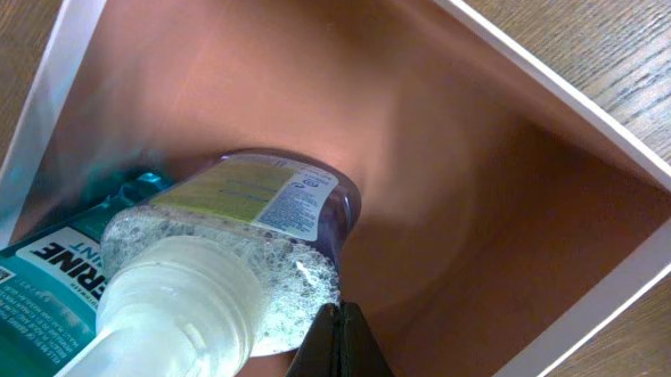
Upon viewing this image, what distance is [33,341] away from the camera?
0.115 meters

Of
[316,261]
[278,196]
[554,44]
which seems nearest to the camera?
[316,261]

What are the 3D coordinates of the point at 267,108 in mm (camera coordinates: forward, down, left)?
(203, -44, 37)

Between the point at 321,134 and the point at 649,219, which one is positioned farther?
the point at 321,134

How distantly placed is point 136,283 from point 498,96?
0.571 feet

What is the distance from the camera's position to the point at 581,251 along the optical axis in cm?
13.8

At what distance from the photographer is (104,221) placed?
0.570ft

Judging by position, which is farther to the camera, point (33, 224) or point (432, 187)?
point (432, 187)

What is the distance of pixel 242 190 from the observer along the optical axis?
140 millimetres

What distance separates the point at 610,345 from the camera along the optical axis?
0.215 meters

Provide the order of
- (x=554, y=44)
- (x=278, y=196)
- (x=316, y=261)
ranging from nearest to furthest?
1. (x=316, y=261)
2. (x=278, y=196)
3. (x=554, y=44)

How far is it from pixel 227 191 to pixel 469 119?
0.413 ft

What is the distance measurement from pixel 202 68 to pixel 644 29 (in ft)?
0.712

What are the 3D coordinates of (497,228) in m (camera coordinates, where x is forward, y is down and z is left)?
(0.203, 0.022, -0.090)

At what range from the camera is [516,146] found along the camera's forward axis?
0.620 ft

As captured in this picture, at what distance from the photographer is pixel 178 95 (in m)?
0.207

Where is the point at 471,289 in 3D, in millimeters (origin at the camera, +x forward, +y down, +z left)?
(202, 56, -75)

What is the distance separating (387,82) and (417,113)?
0.072ft

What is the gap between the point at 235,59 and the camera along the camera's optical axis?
0.197 metres

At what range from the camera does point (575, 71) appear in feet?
0.573

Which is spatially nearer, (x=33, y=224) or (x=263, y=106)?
(x=33, y=224)

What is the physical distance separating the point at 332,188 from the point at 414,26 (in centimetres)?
8.9

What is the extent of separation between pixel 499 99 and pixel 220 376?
17.0cm
